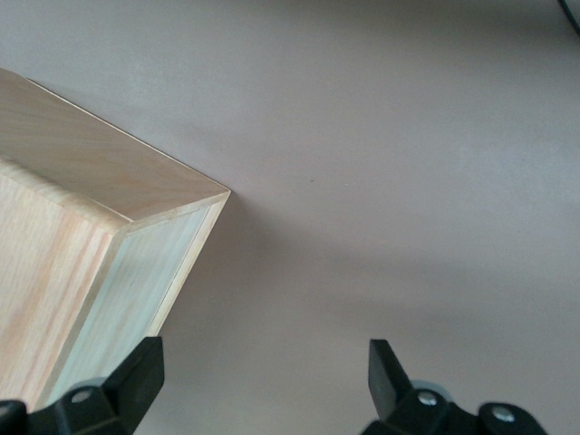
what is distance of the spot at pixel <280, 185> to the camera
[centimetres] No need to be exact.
51 cm
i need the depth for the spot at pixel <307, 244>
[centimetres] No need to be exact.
53 cm
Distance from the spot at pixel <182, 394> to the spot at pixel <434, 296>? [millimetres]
438 mm
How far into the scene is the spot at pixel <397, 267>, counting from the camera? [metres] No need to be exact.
0.53 m
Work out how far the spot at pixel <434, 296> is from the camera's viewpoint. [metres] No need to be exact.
0.53 m
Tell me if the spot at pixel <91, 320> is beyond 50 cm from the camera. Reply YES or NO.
NO
